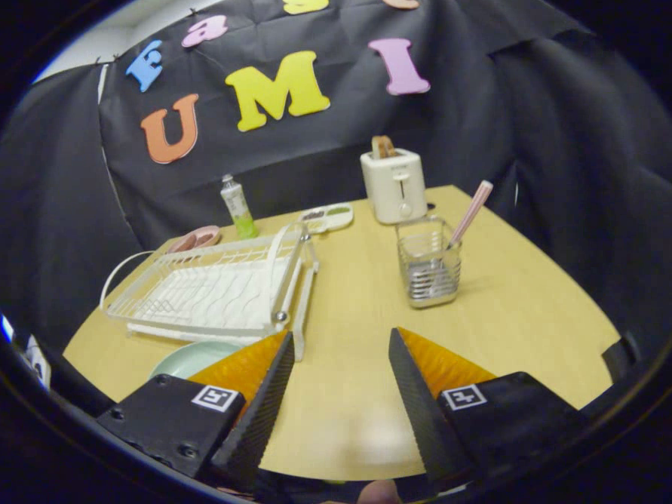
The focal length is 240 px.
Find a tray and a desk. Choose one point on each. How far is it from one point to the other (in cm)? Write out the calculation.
Tray: at (327, 218), depth ≈ 68.1 cm
Desk: at (352, 323), depth ≈ 30.4 cm
Offset in the image plane ≈ 20.2 cm
Depth offset = 68.1 - 30.4 = 37.7 cm
Distance = √(offset in the image plane² + depth offset²) = √(20.2² + 37.7²) = 42.8 cm
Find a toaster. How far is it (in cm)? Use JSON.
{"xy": [394, 184], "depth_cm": 52.0}
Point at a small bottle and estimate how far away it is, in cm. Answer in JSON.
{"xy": [237, 207], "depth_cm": 62.1}
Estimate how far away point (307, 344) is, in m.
0.28
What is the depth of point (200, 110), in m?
0.68
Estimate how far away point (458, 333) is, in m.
0.24
